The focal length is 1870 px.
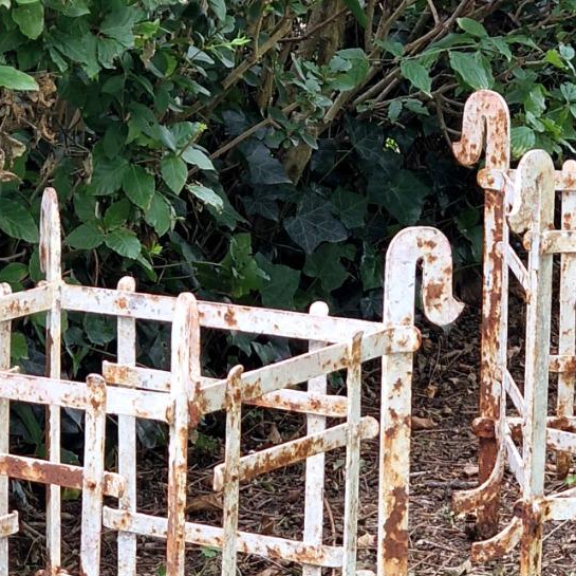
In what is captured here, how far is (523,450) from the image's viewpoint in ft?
14.7

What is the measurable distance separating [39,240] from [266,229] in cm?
173

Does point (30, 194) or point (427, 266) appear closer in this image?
point (427, 266)

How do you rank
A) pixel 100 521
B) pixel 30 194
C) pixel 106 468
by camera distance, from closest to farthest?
pixel 100 521 → pixel 30 194 → pixel 106 468

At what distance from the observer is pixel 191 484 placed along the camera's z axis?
214 inches

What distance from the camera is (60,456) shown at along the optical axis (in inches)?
180

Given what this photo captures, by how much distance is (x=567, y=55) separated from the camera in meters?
5.76

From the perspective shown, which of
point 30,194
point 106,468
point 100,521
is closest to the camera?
point 100,521

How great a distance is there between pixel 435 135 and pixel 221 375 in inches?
50.8

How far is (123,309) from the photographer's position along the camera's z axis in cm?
385

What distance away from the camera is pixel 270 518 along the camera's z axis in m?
5.22

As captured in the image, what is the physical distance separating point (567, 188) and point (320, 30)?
1169 mm

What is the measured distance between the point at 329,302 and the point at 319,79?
3.03ft

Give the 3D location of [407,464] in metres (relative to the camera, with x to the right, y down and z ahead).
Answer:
(0.23, 0.34, 3.60)

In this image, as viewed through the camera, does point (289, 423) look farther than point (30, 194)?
Yes

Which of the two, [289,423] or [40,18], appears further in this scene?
[289,423]

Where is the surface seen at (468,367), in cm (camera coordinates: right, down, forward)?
(62, 27, 642)

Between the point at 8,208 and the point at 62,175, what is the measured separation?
8.9 inches

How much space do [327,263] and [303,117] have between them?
0.62 m

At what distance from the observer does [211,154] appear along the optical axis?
17.6ft

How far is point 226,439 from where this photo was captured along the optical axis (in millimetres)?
3219

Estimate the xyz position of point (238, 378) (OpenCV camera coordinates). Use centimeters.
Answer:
(-9, 16, 333)

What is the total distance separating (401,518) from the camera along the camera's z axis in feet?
12.0
